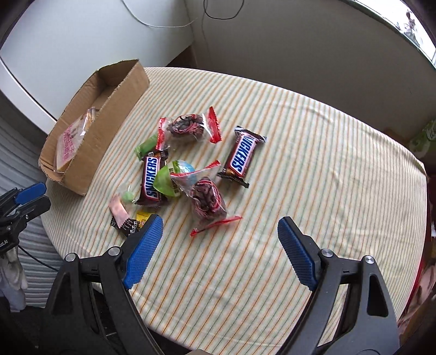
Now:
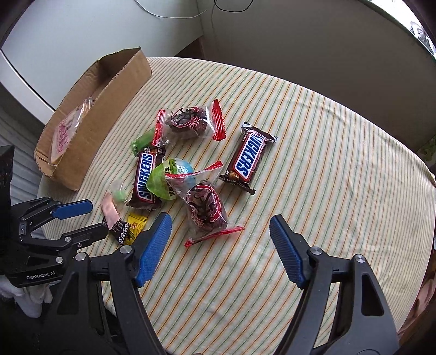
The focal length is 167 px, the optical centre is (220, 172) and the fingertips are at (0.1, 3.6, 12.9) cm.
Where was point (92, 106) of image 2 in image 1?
[98, 116]
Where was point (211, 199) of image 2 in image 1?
[211, 192]
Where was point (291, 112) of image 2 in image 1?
[278, 115]
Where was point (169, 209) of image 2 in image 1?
[174, 204]
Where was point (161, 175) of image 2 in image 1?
[166, 175]
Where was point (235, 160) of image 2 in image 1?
[230, 159]
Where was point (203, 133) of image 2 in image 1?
[201, 137]
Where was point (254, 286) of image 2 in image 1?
[254, 269]
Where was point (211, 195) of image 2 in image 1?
[212, 189]
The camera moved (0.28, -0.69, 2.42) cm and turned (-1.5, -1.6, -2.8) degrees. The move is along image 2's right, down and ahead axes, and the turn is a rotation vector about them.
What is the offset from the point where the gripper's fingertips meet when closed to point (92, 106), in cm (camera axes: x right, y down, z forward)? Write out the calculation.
Same point in image 1: (98, 116)
Lens distortion: too large to triangulate
Depth ≈ 16.1 cm
Right of the camera ≈ -17.0 cm
Down from the camera ≈ -8.7 cm
From the fingertips = (right, down, depth) - fingertips = (-17.0, -8.7, 16.1) - (0.1, 3.6, 12.9) = (-17.1, -12.3, 3.2) cm
Between the fingers? no
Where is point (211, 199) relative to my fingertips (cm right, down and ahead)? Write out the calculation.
Same point in image 1: (211, 192)
Lens distortion: small
With the camera's turn undone = (211, 192) rotated by (1.5, 1.6, 2.8) degrees = (215, 187)
Disparity in y = 187 - 199 = -12 px
Pixels from centre = 187 - 172 = 15 px
Depth = (focal length · move down - pixels from centre · move ahead) / disparity = (167 · (-0.69) - 15 · 2.42) / (-12) = (-115.23 - 36.3) / (-12) = -151.53 / (-12) = 12.6 cm
Right of the camera = (x - centre x) · depth / focal length = (211 - 220) · 12.6 / 167 = -0.7 cm
Down from the camera = (y - centre y) · depth / focal length = (199 - 172) · 12.6 / 167 = 2.0 cm
From the fingertips = (right, down, depth) - fingertips = (-0.7, 2.0, 12.6) - (0.1, 3.6, 12.9) = (-0.8, -1.6, -0.3) cm
Between the fingers? maybe
